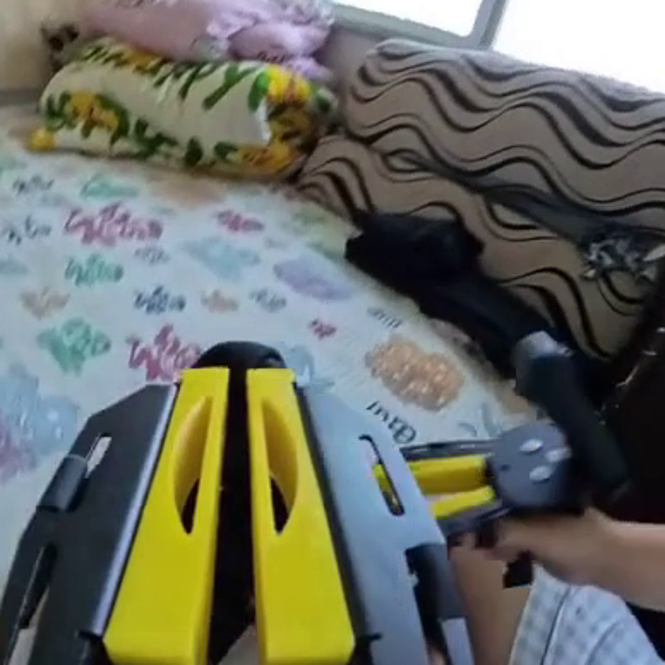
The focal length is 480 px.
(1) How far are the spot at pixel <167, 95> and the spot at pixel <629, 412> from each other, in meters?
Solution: 1.55 meters
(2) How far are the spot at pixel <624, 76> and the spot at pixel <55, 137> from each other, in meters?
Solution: 1.95 meters
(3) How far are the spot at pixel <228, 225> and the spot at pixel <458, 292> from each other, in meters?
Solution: 0.61 meters
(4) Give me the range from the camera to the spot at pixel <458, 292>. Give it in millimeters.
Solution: 1123 millimeters
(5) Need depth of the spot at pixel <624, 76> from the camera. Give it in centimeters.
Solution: 140 centimeters
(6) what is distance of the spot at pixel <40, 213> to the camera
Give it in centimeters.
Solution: 101 centimeters
